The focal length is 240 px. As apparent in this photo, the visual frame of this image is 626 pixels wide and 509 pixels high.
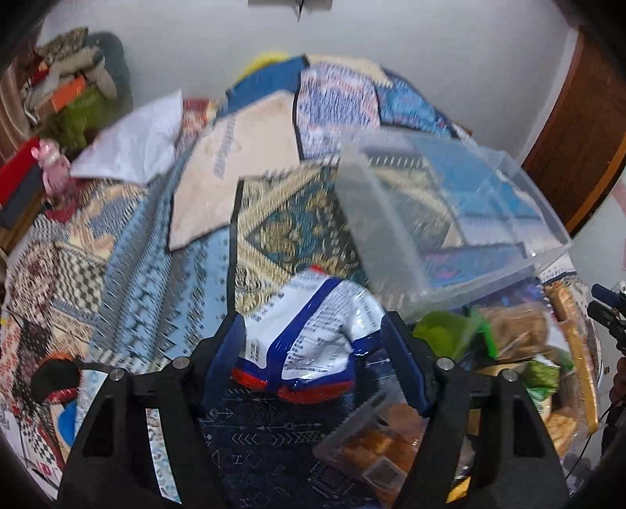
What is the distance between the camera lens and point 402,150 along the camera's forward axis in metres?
0.302

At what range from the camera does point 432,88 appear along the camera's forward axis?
43.16 inches

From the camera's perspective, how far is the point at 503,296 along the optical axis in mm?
188

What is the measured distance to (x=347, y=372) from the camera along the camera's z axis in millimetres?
113

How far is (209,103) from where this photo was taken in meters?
0.560

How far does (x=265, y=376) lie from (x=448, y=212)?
252 mm

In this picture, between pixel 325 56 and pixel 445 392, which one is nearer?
pixel 445 392

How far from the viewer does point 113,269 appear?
0.627 ft

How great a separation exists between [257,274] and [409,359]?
0.141 m

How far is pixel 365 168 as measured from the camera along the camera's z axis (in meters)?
0.155

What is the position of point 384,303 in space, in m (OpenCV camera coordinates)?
(0.049, 0.035, 0.161)

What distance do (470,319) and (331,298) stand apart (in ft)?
0.302

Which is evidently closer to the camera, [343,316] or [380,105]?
[343,316]

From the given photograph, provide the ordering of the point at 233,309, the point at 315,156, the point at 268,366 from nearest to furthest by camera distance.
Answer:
1. the point at 268,366
2. the point at 233,309
3. the point at 315,156

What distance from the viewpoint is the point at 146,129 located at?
1.728 feet

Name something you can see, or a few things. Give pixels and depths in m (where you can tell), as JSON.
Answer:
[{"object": "clear plastic bin", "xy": [450, 219]}, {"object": "white pillow", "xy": [133, 137], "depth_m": 0.515}]

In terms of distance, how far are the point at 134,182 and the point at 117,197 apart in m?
0.088

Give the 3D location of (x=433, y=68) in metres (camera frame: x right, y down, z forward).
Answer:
(0.708, -1.094, 0.976)
